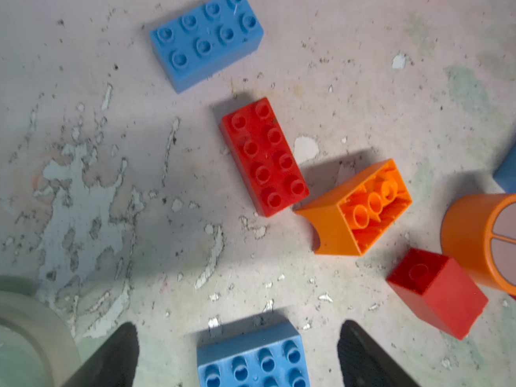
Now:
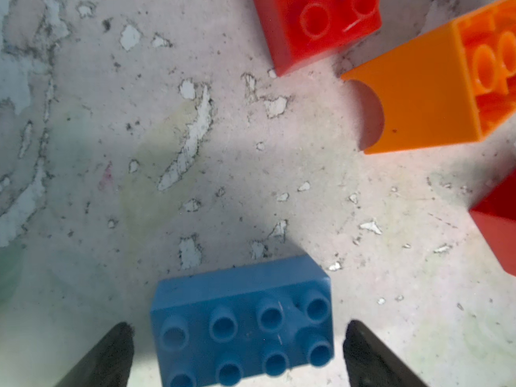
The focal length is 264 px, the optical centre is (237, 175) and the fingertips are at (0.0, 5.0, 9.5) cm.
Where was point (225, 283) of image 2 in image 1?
[238, 345]
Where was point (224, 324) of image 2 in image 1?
[241, 372]
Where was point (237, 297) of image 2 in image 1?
[247, 353]
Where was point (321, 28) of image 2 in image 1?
[277, 202]
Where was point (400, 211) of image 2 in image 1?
[342, 286]
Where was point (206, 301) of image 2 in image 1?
[228, 358]
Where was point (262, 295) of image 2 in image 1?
[262, 350]
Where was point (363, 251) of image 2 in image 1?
[323, 314]
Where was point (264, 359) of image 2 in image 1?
out of view
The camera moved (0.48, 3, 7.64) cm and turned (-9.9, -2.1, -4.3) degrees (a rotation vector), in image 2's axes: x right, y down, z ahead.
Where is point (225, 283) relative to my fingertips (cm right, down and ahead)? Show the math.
In image 1: (238, 345)
Lens distortion: small, but non-square pixels can throw off triangulation
Depth ≈ 9.4 cm
Right of the camera ≈ -0.4 cm
Down from the camera ≈ 3.6 cm
From the fingertips = (right, down, depth) - fingertips = (-0.4, 3.6, 9.4) - (0.0, 5.0, 9.5) = (-0.4, -1.4, -0.1) cm
Between the fingers? maybe
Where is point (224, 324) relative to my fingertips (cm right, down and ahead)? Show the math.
In image 1: (241, 372)
Lens distortion: small, but non-square pixels can throw off triangulation
Depth ≈ 8.6 cm
Right of the camera ≈ -0.4 cm
Down from the camera ≈ 4.5 cm
From the fingertips = (right, down, depth) - fingertips = (-0.4, 4.5, 8.6) - (0.0, 5.0, 9.5) = (-0.4, -0.5, -0.9) cm
Between the fingers? yes
